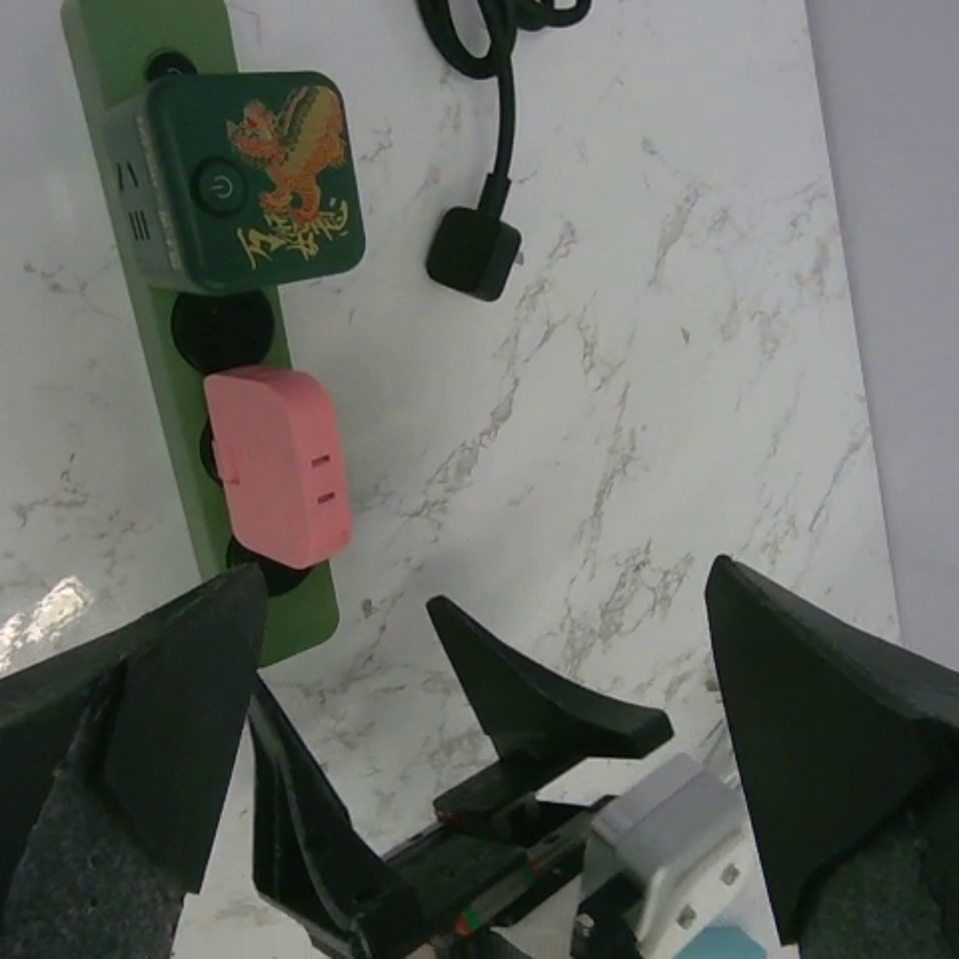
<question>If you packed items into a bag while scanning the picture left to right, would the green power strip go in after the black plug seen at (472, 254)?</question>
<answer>no</answer>
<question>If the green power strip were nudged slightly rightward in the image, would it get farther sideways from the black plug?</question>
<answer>no</answer>
